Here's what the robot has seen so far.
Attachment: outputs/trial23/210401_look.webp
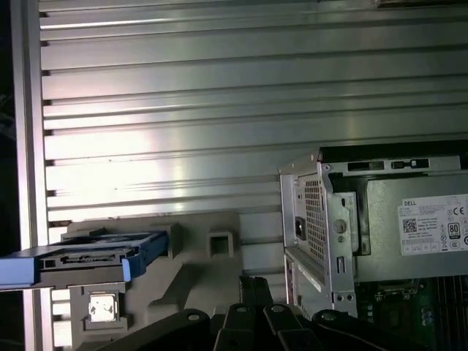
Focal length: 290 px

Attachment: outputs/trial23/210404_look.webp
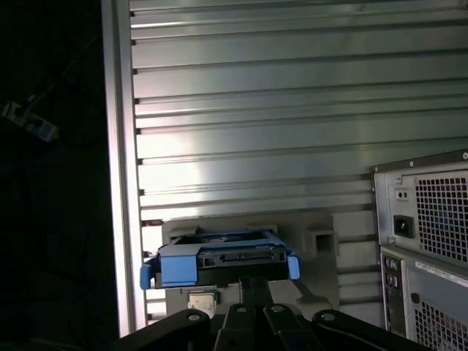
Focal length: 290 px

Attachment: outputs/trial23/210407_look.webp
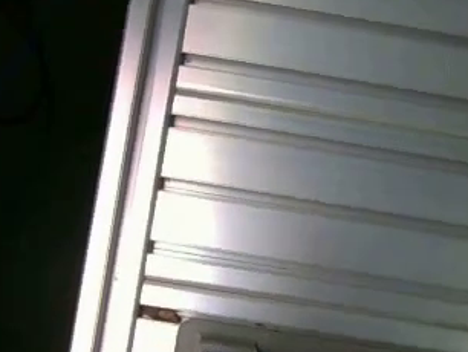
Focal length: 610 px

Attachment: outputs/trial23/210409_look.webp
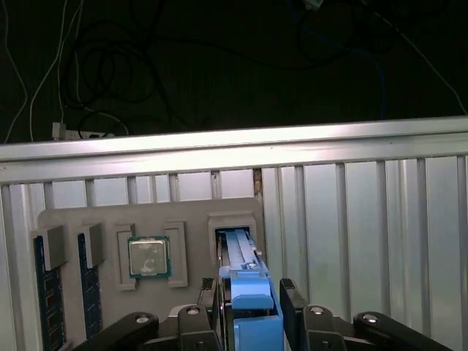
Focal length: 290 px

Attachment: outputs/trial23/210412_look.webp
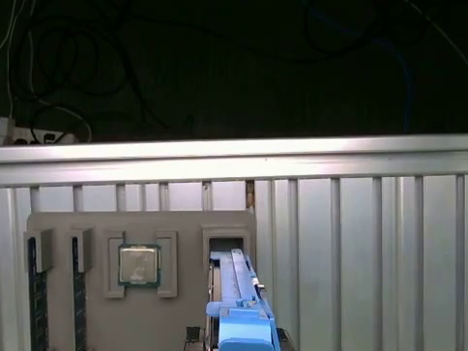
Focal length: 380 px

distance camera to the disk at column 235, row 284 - 18 centimeters.
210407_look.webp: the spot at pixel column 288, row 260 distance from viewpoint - 37 centimeters.
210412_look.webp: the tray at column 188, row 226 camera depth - 34 centimeters.
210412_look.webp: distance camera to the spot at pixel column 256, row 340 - 12 centimeters.
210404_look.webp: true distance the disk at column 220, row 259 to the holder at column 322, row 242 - 17 centimeters.
